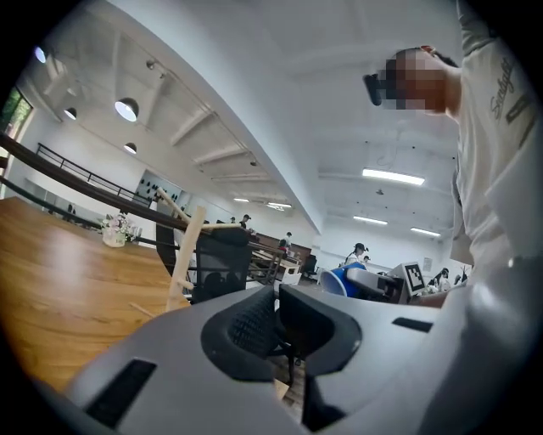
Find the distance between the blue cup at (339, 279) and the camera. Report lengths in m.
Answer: 0.181 m
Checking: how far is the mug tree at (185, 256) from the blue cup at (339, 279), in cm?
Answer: 24.6 cm
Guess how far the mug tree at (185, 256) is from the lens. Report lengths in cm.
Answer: 17.0 cm
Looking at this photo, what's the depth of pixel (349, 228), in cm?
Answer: 533.0 cm
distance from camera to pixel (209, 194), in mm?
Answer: 6743 mm
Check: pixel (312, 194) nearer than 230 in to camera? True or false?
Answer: True
